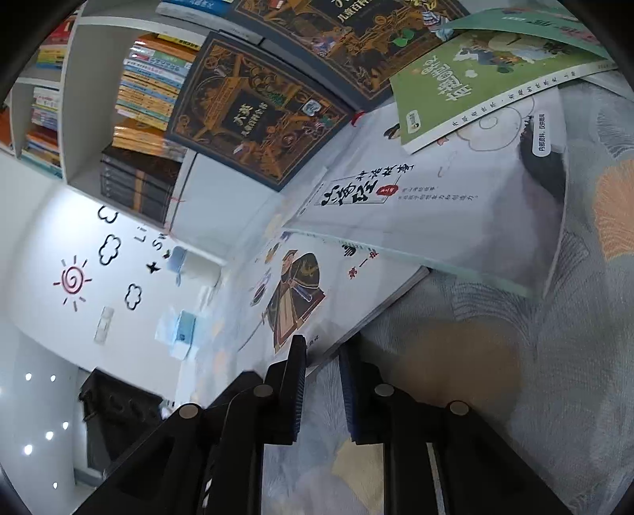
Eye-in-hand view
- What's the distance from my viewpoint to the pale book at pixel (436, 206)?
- Its depth is about 10.5 cm.
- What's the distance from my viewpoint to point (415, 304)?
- Its depth is about 10.2 cm.
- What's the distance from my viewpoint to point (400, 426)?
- Its depth is about 6.1 cm.
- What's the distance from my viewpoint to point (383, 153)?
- Its depth is about 16.7 cm.
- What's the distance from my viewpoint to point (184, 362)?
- Its depth is about 64.1 cm.
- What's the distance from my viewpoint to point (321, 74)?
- Its depth is about 21.7 cm.
